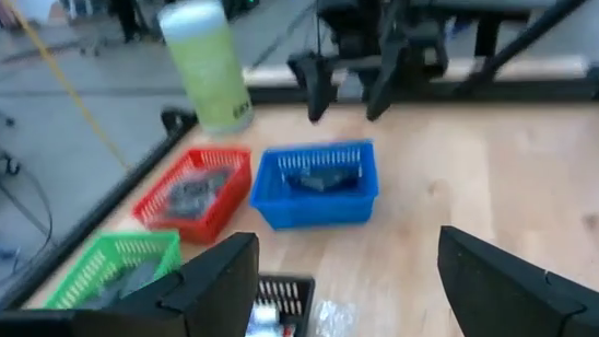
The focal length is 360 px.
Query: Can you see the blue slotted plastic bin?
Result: Yes.
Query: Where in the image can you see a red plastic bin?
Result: column 197, row 222
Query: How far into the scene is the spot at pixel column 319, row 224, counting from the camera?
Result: About 0.456 m.
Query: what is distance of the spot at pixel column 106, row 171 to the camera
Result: About 2.379 m.
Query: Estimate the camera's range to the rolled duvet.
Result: Not in view.
